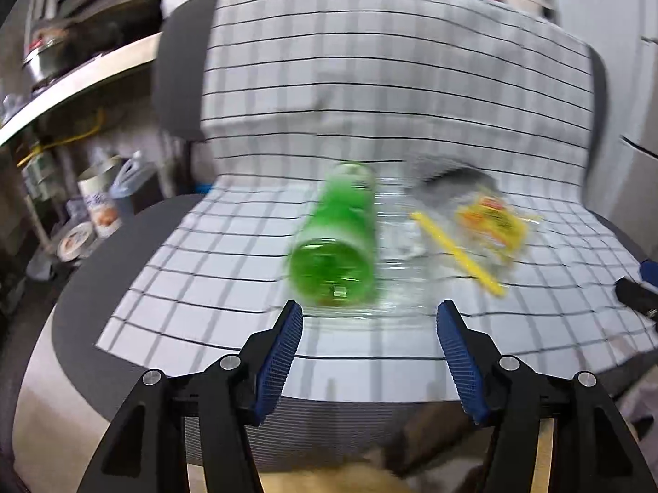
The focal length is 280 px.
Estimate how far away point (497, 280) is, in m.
0.256
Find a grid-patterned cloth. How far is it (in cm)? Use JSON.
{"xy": [325, 71], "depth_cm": 33.6}
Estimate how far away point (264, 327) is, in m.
0.206
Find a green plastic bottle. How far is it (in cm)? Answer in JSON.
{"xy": [333, 253], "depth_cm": 19.4}
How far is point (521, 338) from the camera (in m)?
0.202
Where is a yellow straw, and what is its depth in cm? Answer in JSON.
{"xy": [492, 285], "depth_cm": 23.5}
